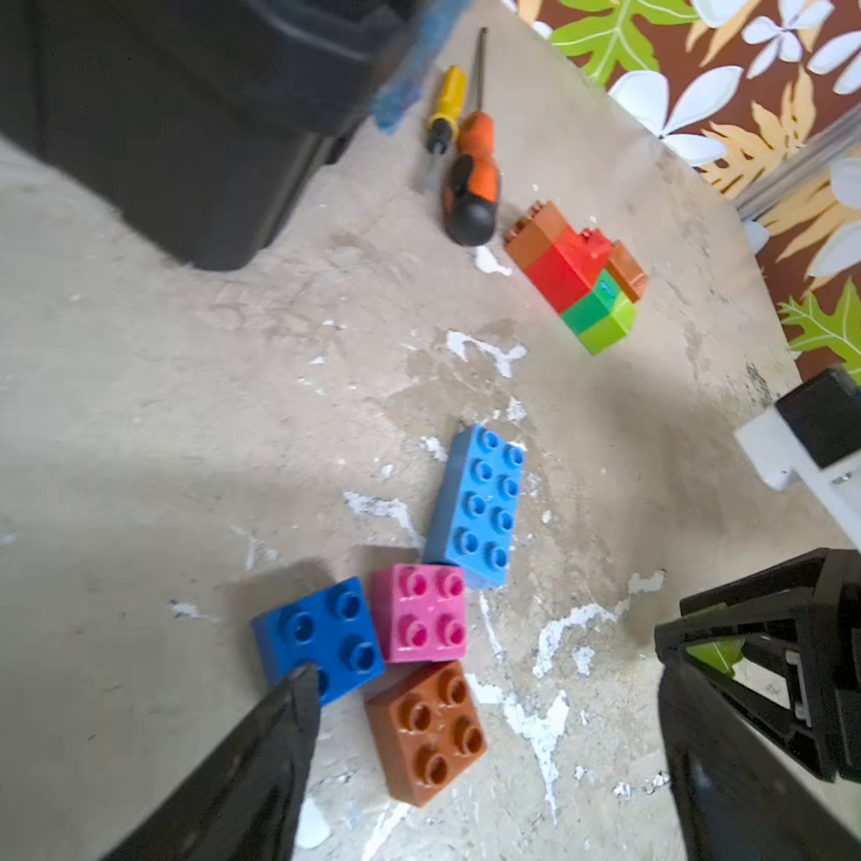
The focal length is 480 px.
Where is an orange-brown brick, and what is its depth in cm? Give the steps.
Position in the image: (426, 732)
Edge pixels: (377, 747), (478, 717)
Span in the image = √((478 - 377)² + (747 - 717)²) = 105 px
Physical span ≈ 3.6 cm
Depth = focal length · physical span / span in the image = 480 · 3.6 / 105 = 16.5 cm
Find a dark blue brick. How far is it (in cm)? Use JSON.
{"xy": [319, 640], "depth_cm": 15.3}
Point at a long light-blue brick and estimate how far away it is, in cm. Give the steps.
Position in the image: (478, 507)
Edge pixels: (464, 571), (489, 430)
Span in the image = √((489 - 464)² + (571 - 430)²) = 143 px
Physical span ≈ 6.2 cm
Depth = focal length · physical span / span in the image = 480 · 6.2 / 143 = 20.8 cm
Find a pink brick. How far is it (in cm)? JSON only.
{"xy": [421, 611], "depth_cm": 17.8}
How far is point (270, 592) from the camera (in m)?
0.168
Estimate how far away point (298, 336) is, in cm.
20.8
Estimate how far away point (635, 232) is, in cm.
47.6
